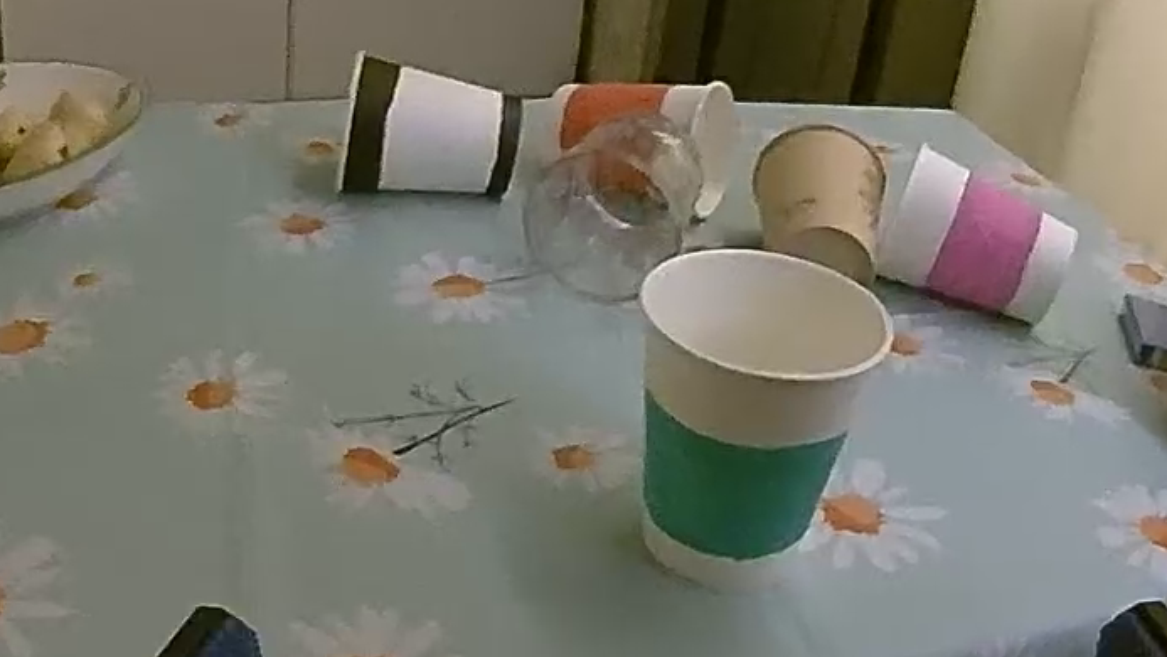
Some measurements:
A grasp on the teal-banded paper cup seen at [723, 452] requires a jaw opening of about 0.060 m.
Taking its longest dimension, the teal-banded paper cup seen at [723, 452] measures about 0.106 m.
